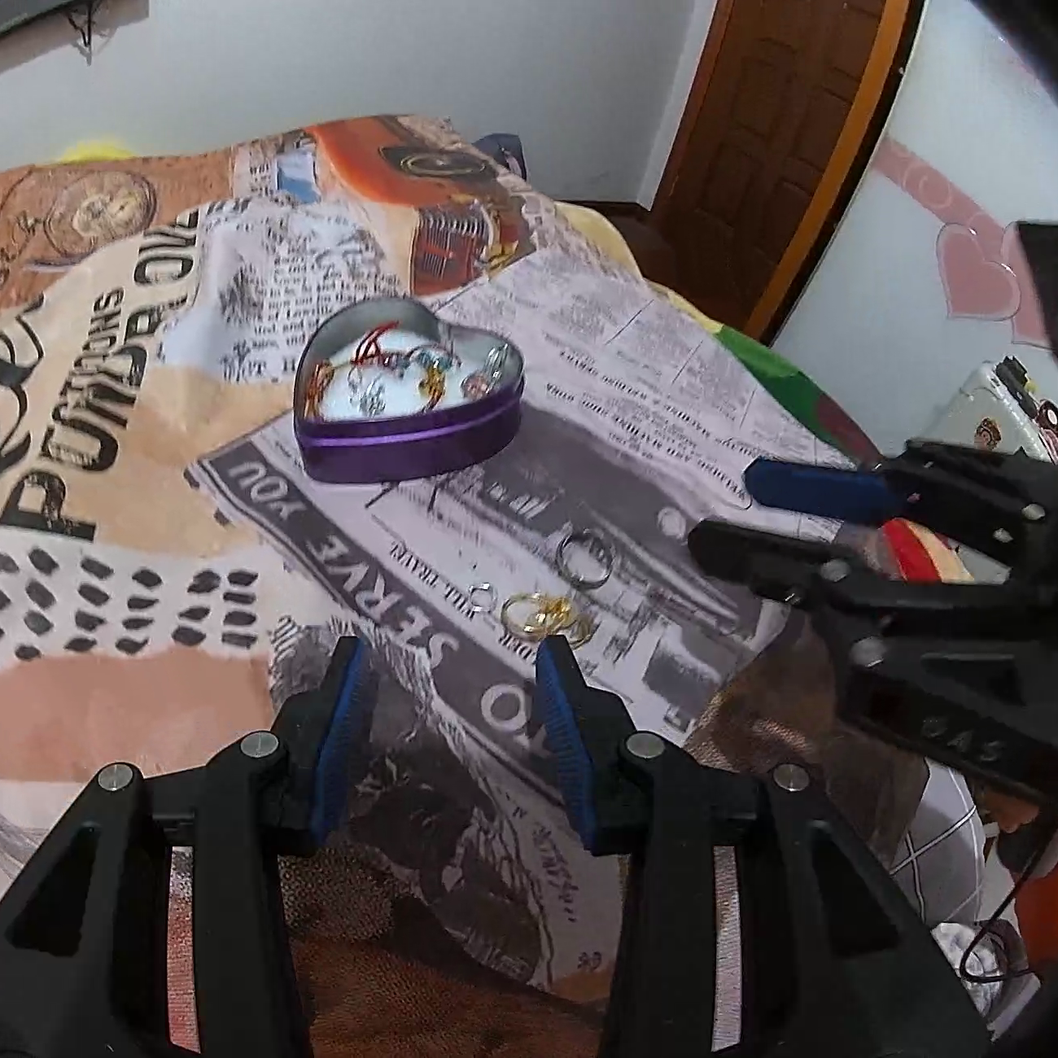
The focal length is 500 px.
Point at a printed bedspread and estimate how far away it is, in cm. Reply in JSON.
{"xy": [72, 456], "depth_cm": 15.1}
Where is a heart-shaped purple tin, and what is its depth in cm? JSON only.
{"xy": [409, 408], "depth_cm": 20.3}
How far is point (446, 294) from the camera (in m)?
0.29
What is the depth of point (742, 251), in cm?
147.7
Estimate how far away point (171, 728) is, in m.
0.10
